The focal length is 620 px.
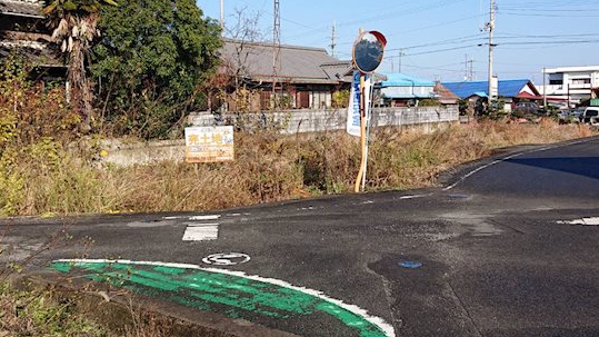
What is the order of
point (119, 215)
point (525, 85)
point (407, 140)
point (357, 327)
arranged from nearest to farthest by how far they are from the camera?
point (357, 327) → point (119, 215) → point (407, 140) → point (525, 85)

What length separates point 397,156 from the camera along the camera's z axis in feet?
49.2

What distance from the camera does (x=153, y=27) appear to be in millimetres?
14364

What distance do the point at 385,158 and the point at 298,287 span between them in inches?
344

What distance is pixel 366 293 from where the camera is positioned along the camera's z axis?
19.0ft

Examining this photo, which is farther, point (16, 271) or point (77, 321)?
point (16, 271)

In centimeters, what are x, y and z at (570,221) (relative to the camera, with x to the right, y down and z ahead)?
(401, 78, 942)

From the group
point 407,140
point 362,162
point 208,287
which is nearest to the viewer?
point 208,287

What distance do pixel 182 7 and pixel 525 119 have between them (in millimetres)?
28637

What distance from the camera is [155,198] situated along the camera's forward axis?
1090 centimetres

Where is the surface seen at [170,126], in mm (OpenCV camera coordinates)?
(-3180, -1042, 15061)

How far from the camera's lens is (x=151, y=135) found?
1435 centimetres

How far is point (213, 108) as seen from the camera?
57.4 ft

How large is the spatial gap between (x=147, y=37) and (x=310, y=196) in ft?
18.7

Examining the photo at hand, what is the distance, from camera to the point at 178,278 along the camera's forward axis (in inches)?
246

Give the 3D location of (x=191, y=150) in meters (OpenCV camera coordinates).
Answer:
(-2.15, -0.36, 12.24)

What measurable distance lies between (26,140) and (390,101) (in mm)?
26613

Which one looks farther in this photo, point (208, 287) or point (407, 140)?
point (407, 140)

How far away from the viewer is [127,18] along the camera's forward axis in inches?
560

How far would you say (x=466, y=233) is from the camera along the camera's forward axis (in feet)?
28.3

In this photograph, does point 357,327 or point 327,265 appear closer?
point 357,327

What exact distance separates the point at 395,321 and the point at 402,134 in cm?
1458

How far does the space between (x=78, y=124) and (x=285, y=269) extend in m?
7.15
